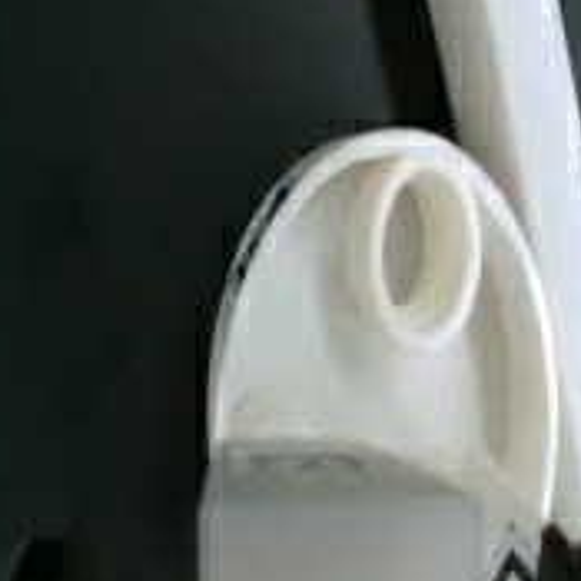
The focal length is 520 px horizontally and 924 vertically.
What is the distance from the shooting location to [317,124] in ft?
0.54

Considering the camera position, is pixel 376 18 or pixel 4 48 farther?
pixel 376 18

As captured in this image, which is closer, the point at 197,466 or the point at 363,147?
the point at 363,147

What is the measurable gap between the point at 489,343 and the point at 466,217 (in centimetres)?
3.5

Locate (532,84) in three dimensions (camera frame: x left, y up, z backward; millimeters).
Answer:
(-66, 32, -145)

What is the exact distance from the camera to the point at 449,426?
0.17m

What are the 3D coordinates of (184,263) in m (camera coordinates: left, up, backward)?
(0.033, 0.005, -0.160)

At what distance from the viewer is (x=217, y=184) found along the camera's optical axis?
16.0 cm

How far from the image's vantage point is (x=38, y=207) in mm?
151

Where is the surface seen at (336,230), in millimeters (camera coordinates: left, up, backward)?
(-14, 10, -160)

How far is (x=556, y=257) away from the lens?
5.94 inches

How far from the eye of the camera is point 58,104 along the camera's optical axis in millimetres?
150

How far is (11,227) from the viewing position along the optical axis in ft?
0.49

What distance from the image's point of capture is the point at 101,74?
0.496ft

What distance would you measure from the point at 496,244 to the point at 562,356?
0.087ft

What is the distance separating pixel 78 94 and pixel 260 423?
0.07m

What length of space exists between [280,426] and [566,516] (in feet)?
0.30

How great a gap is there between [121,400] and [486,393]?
116mm

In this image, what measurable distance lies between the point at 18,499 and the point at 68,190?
54 mm

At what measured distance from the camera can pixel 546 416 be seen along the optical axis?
0.16 m
